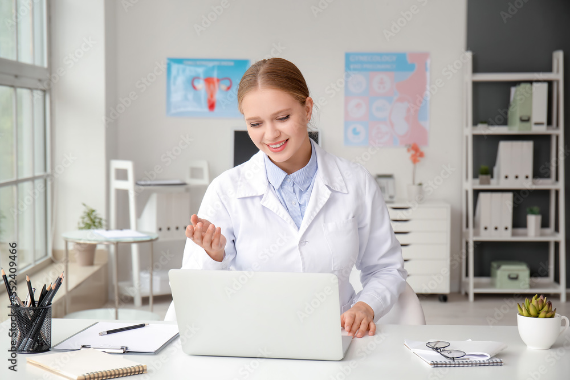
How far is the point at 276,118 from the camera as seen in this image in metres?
1.52

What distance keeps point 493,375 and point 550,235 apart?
11.9ft

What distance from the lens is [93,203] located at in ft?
13.5

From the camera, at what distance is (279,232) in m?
1.60

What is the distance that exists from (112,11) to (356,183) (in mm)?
3258

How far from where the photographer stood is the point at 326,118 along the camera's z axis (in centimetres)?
450

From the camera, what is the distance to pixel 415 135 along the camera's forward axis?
4.48 meters

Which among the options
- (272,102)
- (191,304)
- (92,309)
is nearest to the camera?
(191,304)

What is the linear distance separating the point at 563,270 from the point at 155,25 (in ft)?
11.9

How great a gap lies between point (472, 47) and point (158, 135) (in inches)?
101

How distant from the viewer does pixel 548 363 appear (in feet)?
3.78

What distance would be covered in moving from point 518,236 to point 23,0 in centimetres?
383

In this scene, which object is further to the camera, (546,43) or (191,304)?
(546,43)

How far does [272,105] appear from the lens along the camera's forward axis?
4.97 ft

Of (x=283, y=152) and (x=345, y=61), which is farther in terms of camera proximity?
(x=345, y=61)

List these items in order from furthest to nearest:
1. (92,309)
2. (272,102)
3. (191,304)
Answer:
(92,309)
(272,102)
(191,304)

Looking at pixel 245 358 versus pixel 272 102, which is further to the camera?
pixel 272 102

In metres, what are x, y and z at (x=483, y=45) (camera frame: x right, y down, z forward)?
(1.56, -1.13, 4.45)

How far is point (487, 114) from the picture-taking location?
4.47 meters

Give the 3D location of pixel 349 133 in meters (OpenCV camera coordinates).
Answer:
(0.51, -0.45, 4.50)

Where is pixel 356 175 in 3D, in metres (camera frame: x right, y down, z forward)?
(0.22, -0.04, 1.71)

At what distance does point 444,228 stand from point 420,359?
320cm

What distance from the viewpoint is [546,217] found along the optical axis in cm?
455
